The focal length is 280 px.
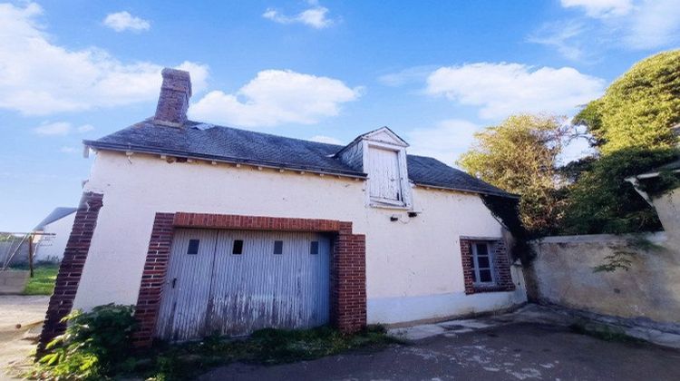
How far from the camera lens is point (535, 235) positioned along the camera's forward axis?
9.05 m

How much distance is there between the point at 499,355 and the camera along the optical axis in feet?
16.5

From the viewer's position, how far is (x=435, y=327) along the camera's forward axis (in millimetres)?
7012

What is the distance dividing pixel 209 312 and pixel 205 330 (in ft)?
1.13

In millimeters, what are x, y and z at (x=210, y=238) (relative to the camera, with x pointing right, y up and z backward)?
(-2836, -1045, -6117)

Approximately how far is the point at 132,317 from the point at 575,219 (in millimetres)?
10819

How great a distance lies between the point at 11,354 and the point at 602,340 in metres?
11.3

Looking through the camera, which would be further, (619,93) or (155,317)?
(619,93)

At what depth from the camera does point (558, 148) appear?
1365 cm

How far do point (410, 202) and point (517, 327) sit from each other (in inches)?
156

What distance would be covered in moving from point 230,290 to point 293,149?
4.66 m

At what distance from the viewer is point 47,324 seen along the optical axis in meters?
4.60

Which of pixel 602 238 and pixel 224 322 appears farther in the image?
pixel 602 238

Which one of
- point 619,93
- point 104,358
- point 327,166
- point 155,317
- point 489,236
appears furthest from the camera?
point 619,93

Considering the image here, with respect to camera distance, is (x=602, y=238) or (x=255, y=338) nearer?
(x=255, y=338)

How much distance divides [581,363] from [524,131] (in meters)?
12.4

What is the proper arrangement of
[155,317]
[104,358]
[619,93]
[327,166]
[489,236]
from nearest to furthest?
[104,358] → [155,317] → [327,166] → [489,236] → [619,93]

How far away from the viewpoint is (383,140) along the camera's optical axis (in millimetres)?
8289

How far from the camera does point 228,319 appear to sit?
5895 millimetres

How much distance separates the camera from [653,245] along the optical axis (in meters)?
6.20

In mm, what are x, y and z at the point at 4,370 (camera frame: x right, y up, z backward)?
(-4958, -2656, -4113)

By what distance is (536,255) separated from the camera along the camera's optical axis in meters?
8.87

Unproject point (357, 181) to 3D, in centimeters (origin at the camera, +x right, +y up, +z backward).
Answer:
(48, 23, -750)
